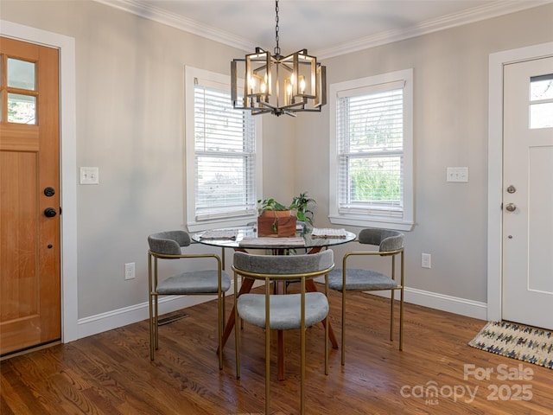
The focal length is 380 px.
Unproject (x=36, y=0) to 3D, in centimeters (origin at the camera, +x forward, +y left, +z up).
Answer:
(248, 155, 134)

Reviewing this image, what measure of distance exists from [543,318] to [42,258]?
3.63 metres

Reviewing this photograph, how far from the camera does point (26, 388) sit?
2104mm

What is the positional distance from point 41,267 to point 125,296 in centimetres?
67

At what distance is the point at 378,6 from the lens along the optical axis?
3.03 metres

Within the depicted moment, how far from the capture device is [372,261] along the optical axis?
3.79m

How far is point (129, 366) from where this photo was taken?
236cm

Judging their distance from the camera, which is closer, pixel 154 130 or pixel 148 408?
pixel 148 408

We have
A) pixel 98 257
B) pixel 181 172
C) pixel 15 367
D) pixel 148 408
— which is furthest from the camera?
pixel 181 172

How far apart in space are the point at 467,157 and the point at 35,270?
11.0 ft

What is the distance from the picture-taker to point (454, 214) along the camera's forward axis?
3.27 m

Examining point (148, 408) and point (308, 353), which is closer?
point (148, 408)

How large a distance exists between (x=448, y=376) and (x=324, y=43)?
124 inches

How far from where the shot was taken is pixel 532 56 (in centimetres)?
284

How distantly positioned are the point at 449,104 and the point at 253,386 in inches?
106

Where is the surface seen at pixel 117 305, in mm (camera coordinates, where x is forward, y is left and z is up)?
(2988, 1235, -764)

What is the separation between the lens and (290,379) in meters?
2.18

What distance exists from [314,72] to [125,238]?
1894 millimetres

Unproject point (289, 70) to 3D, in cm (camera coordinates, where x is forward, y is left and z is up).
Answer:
(239, -8, 85)

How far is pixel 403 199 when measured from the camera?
3566 millimetres

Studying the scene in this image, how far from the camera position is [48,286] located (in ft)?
8.58

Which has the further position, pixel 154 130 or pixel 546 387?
pixel 154 130

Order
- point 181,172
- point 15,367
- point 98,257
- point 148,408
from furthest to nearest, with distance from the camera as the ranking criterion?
point 181,172 > point 98,257 > point 15,367 > point 148,408
